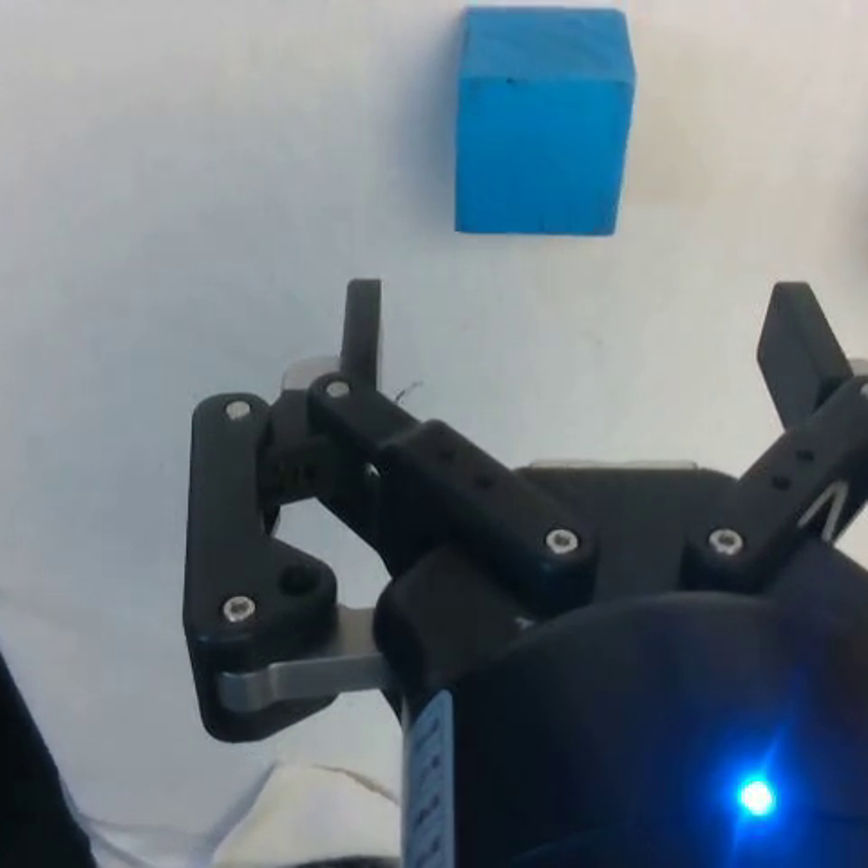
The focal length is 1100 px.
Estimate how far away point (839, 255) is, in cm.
39.1
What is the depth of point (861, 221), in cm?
38.1
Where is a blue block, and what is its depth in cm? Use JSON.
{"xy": [547, 73], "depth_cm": 30.5}
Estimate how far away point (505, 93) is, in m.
0.31
